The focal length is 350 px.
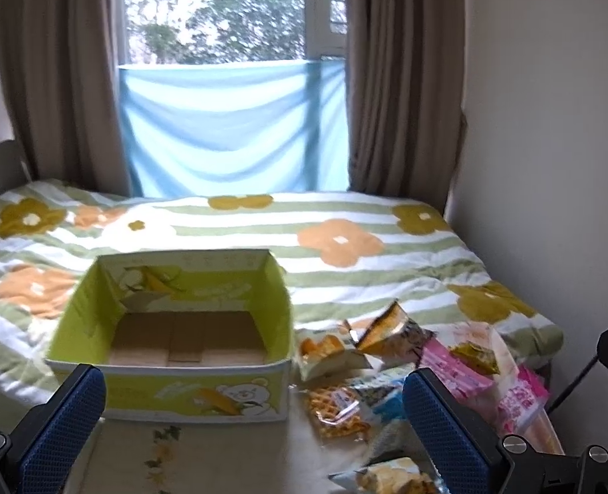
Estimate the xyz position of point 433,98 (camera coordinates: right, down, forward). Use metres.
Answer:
(0.579, -0.647, 1.370)

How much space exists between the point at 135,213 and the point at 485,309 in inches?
48.05

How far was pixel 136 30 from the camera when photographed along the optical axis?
49.04 inches

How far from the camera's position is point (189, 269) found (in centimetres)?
54.5

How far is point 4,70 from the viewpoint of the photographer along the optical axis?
0.976m

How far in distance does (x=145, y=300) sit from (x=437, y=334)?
0.508m

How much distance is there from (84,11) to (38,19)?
0.872 feet

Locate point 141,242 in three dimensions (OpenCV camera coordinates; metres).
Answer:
(-0.541, -0.022, 1.094)

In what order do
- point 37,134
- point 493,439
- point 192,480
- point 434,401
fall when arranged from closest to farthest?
point 493,439, point 434,401, point 192,480, point 37,134

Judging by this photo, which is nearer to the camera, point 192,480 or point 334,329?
point 192,480

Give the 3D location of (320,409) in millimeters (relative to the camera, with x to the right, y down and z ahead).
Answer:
(25, 206, 416)

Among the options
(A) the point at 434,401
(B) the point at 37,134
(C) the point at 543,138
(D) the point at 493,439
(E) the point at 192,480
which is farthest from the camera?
(B) the point at 37,134

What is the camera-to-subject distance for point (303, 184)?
165.2 cm

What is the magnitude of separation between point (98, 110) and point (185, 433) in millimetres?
1361

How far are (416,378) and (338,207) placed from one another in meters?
1.275

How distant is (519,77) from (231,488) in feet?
4.352

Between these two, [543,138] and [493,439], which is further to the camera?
[543,138]

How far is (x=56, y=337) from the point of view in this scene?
1.122 feet

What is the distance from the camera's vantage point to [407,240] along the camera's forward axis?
1.207m

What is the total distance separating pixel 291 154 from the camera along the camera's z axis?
158.4 cm

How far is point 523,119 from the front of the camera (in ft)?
3.170

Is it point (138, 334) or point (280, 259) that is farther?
point (280, 259)

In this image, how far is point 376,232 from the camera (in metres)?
1.241
